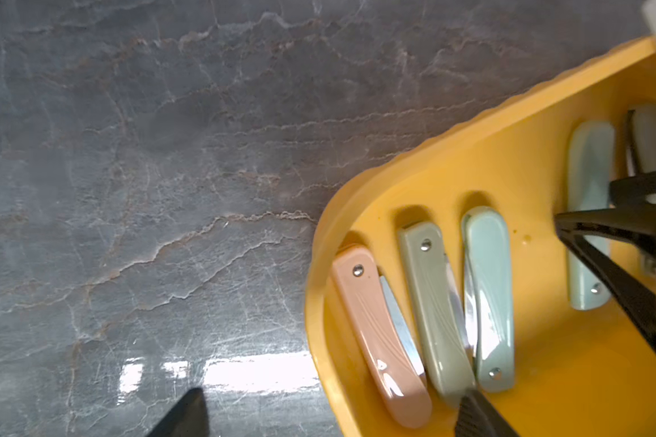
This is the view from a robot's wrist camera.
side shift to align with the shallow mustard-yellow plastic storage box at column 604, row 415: 134 mm to the right
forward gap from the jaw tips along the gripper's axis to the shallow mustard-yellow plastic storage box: 56 mm
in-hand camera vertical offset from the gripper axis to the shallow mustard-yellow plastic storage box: 83 mm down
